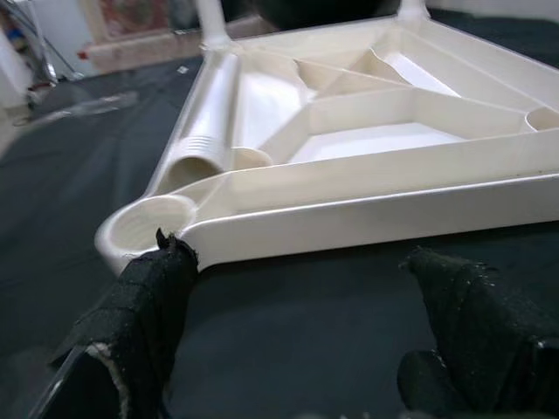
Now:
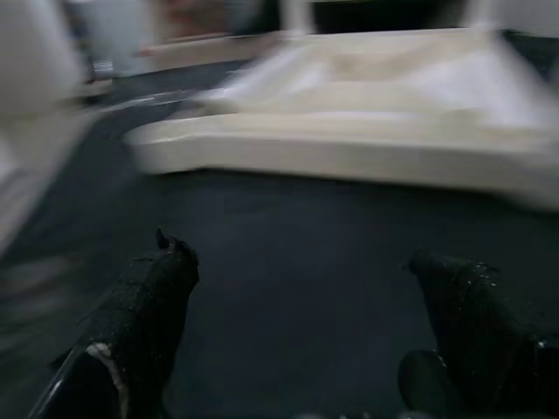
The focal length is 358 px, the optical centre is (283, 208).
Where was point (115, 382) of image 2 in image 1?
on the gripper
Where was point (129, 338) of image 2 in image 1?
on the gripper
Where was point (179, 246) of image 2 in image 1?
on the gripper
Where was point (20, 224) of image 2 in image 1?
out of view
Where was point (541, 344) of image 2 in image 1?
on the gripper
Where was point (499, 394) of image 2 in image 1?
on the gripper
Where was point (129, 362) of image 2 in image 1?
on the gripper
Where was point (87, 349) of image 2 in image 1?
on the gripper
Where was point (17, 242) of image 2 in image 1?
out of view
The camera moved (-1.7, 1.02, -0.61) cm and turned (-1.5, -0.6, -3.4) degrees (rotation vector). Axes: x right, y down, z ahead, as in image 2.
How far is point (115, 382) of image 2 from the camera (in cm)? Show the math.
In image 1: it moves with the camera, so can't triangulate
Depth ≈ 6.1 cm
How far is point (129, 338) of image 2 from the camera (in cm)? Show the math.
In image 1: it moves with the camera, so can't triangulate
Depth ≈ 6.4 cm
